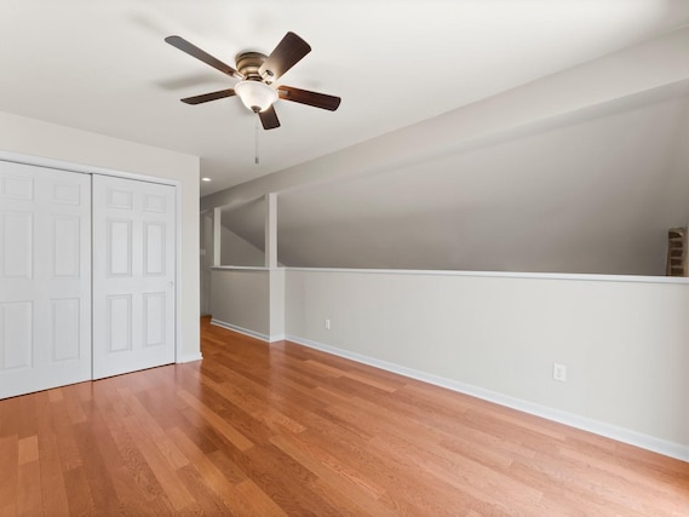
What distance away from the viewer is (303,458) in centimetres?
195

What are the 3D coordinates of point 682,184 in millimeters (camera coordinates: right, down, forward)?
(2679, -587, 2793)

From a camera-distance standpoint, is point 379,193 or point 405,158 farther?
point 379,193

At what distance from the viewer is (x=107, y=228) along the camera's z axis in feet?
10.5

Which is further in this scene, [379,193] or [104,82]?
[379,193]

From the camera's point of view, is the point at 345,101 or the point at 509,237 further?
the point at 509,237

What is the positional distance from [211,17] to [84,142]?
2223 millimetres

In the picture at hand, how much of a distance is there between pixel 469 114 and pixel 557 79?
589 mm

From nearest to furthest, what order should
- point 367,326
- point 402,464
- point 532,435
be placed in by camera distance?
point 402,464
point 532,435
point 367,326

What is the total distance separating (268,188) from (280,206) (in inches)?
21.5

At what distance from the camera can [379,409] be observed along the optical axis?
260 cm

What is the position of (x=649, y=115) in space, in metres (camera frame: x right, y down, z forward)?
(2.00, -0.94, 2.31)

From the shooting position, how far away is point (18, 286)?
8.91ft

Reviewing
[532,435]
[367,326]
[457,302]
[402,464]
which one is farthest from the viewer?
[367,326]

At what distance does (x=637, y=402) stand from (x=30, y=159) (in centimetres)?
490

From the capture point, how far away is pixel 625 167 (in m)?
2.75

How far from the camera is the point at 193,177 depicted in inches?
150

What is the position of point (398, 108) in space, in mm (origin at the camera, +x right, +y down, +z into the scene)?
(430, -1199, 2709)

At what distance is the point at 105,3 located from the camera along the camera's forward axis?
1547 millimetres

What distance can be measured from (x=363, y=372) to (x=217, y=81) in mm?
2846

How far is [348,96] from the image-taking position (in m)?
2.50

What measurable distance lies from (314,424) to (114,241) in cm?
261

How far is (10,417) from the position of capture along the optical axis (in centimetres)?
236
